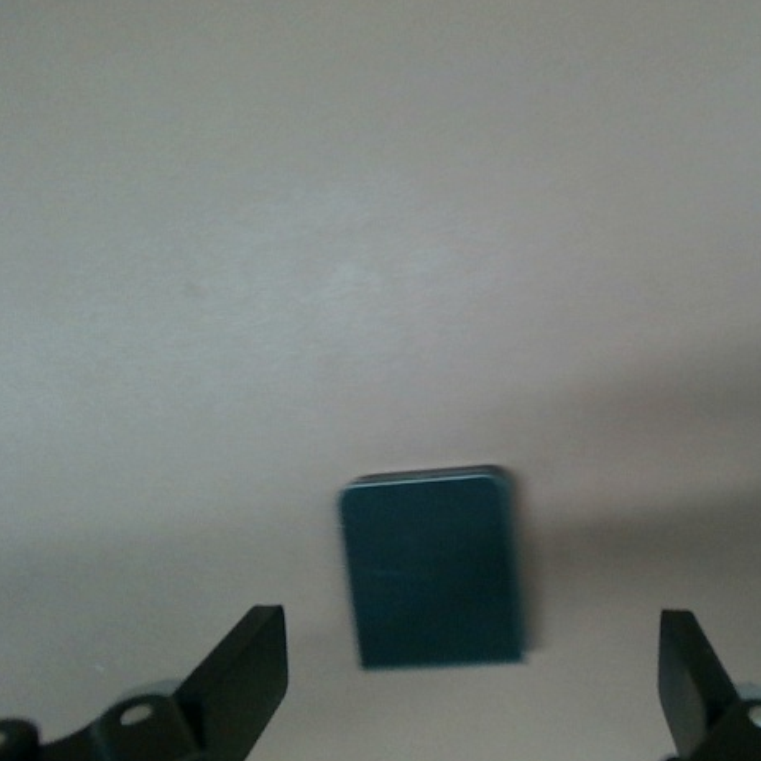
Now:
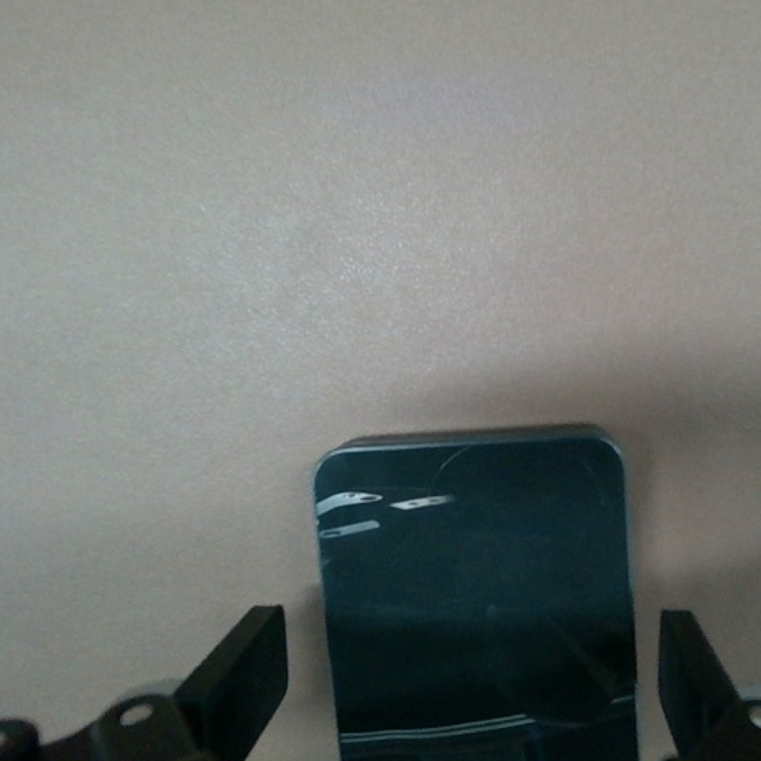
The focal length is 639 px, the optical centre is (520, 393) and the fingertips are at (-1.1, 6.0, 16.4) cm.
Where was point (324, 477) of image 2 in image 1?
[342, 503]
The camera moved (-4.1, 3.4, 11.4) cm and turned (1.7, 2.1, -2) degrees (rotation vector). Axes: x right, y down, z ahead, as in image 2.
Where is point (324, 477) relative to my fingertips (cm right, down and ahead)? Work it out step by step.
In image 1: (342, 503)
Lens distortion: too large to triangulate
Depth ~ 14.8 cm
Right of the camera = (x - centre x) * depth / focal length = (324 - 520) * 14.8 / 639 = -4.5 cm
Down from the camera = (y - centre y) * depth / focal length = (477 - 393) * 14.8 / 639 = 1.9 cm
Offset = (right, down, depth) - fingertips = (-4.5, 1.9, 14.8) - (-1.1, 6.0, 16.4) = (-3.4, -4.1, -1.6) cm
Would closing now pinch that exact spot? no
